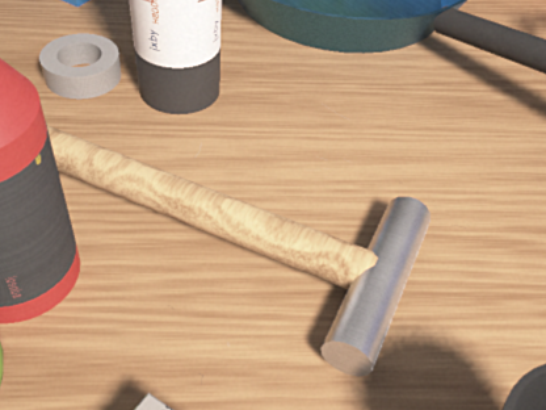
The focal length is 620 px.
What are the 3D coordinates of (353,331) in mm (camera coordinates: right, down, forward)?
(39, 61, 303)

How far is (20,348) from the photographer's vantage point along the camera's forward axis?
313 mm

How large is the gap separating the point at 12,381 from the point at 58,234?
0.242 ft

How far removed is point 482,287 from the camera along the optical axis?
36.0 cm

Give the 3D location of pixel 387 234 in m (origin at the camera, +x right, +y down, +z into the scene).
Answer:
(0.064, 0.016, 0.349)

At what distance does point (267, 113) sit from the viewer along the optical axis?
45.5cm

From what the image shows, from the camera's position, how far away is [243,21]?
53.9 cm

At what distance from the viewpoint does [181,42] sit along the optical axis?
40.5cm

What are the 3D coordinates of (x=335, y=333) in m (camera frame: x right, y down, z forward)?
(0.030, 0.063, 0.306)

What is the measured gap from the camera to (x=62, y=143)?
381 mm

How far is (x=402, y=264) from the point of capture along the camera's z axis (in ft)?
1.103

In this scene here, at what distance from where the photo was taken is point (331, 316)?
1.114ft

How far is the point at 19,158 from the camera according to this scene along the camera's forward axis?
0.259 meters
